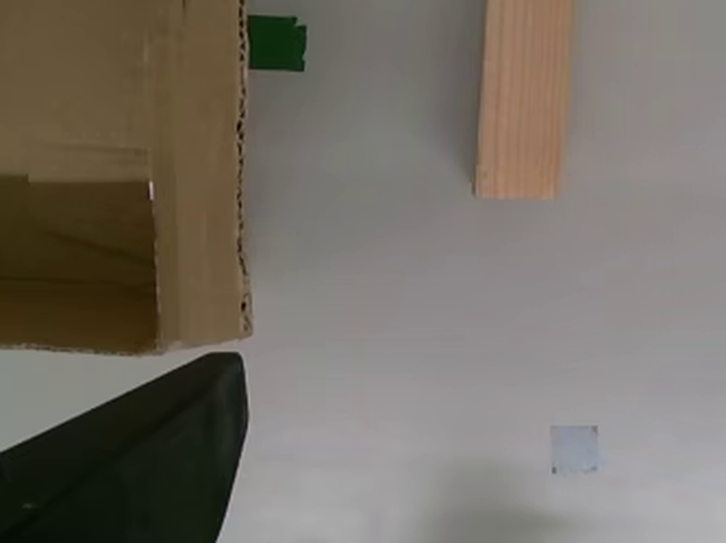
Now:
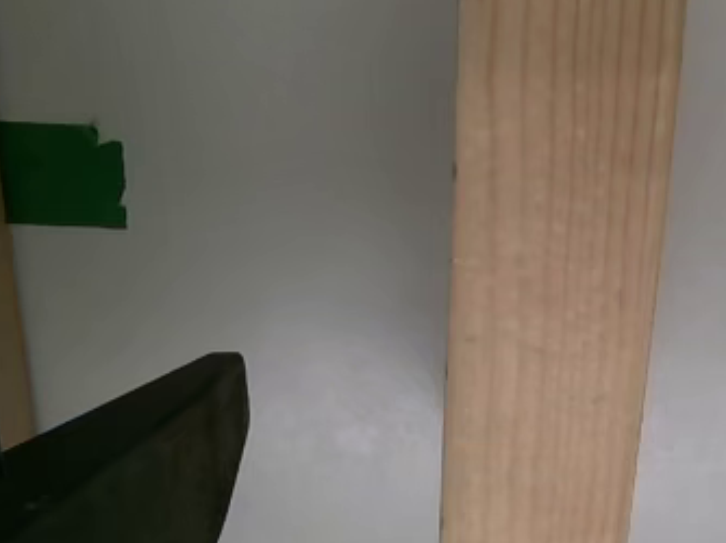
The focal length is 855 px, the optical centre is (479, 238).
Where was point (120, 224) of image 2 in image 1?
[301, 69]
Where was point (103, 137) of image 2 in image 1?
[298, 23]
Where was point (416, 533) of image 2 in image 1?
[448, 251]
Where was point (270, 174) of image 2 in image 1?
[382, 43]
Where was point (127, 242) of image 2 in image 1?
[304, 79]
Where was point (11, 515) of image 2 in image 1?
on the gripper
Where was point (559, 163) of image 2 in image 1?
out of view
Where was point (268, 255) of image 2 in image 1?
[378, 86]
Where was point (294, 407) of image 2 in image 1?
[385, 173]
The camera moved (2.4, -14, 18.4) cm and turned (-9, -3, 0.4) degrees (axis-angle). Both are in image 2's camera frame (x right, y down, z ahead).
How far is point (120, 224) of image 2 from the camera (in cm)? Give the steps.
Match in image 1: (301, 69)
Lens distortion: small
Without the rotation = (301, 69) rotated by (9, 3, -0.4) degrees = (339, -73)
Shift in y = -73 - 224 = -297 px
Pixels from centre = -73 - 238 = -311 px
Depth = (focal length * move down - pixels from centre * move ahead) / shift = (855 * (-14) - (-311) * 18.4) / (-297) = (-11970 - (-5722.4)) / (-297) = -6247.6 / (-297) = 21.0 cm
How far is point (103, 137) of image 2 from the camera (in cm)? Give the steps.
Match in image 1: (298, 23)
Lens distortion: small
Without the rotation = (298, 23) rotated by (9, 3, -0.4) degrees = (334, -123)
Shift in y = -123 - 137 = -260 px
Pixels from centre = -123 - 238 = -361 px
Depth = (focal length * move down - pixels from centre * move ahead) / shift = (855 * (-14) - (-361) * 18.4) / (-260) = (-11970 - (-6642.4)) / (-260) = -5327.6 / (-260) = 20.5 cm
